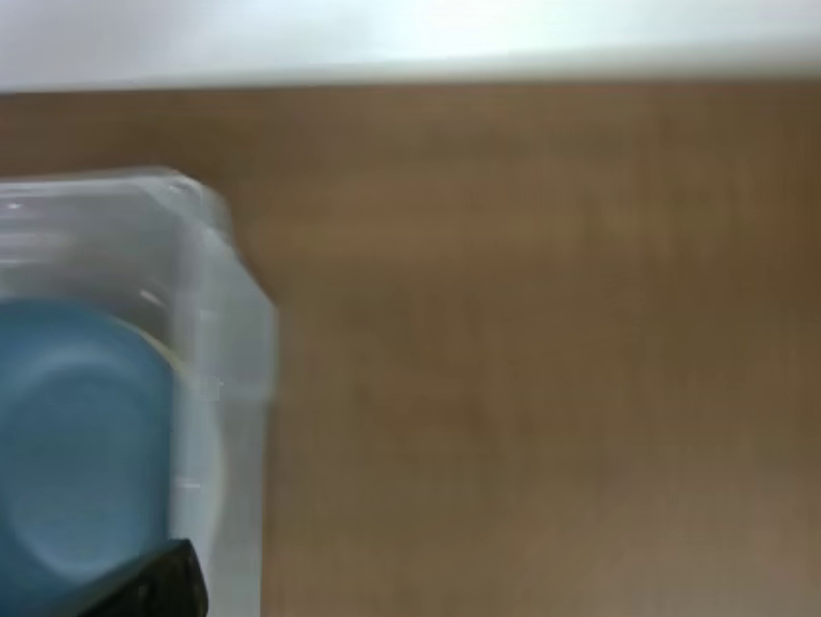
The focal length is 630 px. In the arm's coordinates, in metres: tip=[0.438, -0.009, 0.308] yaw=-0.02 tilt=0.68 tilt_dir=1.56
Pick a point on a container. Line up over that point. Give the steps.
Container: pixel (108, 240)
Where the gripper would land: (508, 523)
Error right in the picture: about -0.224 m
Error up in the picture: about 0.153 m
Picture right, in the arm's axes = (cos(yaw), sin(yaw)) = (cos(-0.02), sin(-0.02)) = (1.000, -0.020)
Picture up, in the arm's axes = (-sin(yaw), cos(yaw)) = (0.020, 1.000)
Move = error right * picture right + error up * picture up = -0.224 * (1.000, -0.020) + 0.153 * (0.020, 1.000) = (-0.221, 0.157) m
Goal = tip + move = (0.438, -0.009) + (-0.221, 0.157) = (0.217, 0.148) m
Distance to move = sqrt((-0.221)^2 + 0.157^2) = 0.271 m
Lined up before moving (within 0.02 m)? 0.271 >= 0.02, so no
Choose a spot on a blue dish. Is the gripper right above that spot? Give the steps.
Blue dish: pixel (35, 386)
Where the gripper would land: (508, 523)
Error right in the picture: about -0.297 m
Error up in the picture: about 0.080 m
Picture right, in the arm's axes = (cos(yaw), sin(yaw)) = (cos(-0.02), sin(-0.02)) = (1.000, -0.020)
Picture up, in the arm's axes = (-sin(yaw), cos(yaw)) = (0.020, 1.000)
Move = error right * picture right + error up * picture up = -0.297 * (1.000, -0.020) + 0.080 * (0.020, 1.000) = (-0.295, 0.086) m
Goal = tip + move = (0.438, -0.009) + (-0.295, 0.086) = (0.143, 0.077) m
Distance to move = sqrt((-0.295)^2 + 0.086^2) = 0.307 m
Lined up (within 0.02 m)? 0.307 >= 0.02, so no
